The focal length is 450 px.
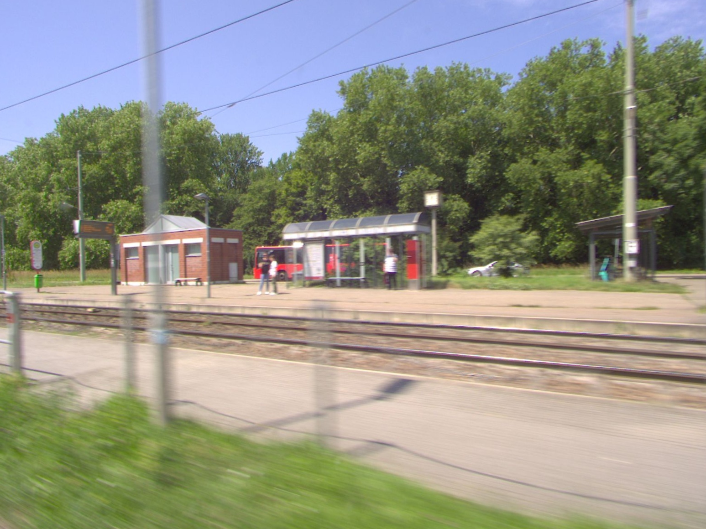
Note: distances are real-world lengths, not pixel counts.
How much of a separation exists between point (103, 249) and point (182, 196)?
11.8 metres

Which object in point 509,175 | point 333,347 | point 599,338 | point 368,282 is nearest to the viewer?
point 333,347

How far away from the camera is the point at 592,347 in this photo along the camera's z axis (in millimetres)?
8021

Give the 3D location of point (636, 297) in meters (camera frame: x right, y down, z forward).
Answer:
(8.83, 0.97, 14.21)

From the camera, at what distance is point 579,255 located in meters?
48.2

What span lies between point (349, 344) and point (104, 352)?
4.12m

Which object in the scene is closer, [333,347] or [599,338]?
[333,347]

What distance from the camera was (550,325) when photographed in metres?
9.34

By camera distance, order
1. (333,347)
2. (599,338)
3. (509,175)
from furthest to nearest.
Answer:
(509,175) → (599,338) → (333,347)

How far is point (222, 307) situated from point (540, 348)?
385 inches

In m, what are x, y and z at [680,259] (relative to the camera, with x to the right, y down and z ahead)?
(31.33, -0.48, 43.78)

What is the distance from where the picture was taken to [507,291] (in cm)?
1720

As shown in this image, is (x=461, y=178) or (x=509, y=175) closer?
(x=509, y=175)

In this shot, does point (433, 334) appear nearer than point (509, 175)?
Yes

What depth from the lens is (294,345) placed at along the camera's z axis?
800 centimetres

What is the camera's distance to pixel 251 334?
31.8 feet

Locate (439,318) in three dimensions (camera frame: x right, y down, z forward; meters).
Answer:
(2.02, 1.23, 10.52)

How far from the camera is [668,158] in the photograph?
27532 millimetres

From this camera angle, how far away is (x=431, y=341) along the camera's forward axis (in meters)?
8.37

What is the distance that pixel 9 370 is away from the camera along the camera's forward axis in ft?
17.5

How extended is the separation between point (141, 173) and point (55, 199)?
11.2 meters

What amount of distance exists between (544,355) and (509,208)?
54837 mm

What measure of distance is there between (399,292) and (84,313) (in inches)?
442
